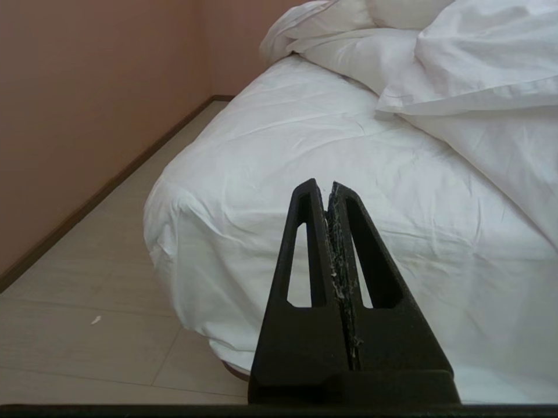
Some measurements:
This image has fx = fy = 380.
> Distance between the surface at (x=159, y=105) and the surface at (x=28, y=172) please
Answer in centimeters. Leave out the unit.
87.2
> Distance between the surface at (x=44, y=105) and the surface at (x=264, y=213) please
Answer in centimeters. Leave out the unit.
112.4
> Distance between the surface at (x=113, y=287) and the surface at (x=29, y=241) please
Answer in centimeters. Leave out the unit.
33.8
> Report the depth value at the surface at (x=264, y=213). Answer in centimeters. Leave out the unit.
44.4
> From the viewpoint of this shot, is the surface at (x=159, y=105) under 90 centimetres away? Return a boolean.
False
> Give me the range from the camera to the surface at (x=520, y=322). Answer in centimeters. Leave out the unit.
42.2
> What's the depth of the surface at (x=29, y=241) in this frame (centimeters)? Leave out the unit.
121.0
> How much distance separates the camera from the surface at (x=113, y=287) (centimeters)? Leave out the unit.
111.5
